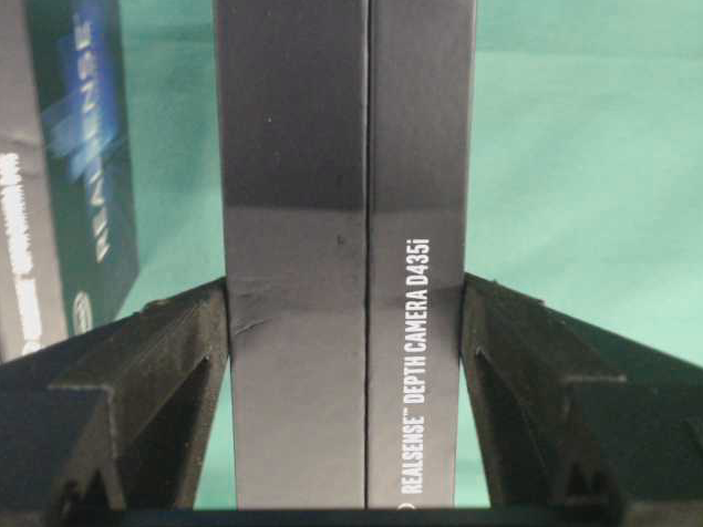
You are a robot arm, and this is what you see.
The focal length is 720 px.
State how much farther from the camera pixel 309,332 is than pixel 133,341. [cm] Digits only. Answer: 3.8
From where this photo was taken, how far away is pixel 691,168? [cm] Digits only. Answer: 30.3
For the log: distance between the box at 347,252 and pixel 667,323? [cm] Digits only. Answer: 23.9
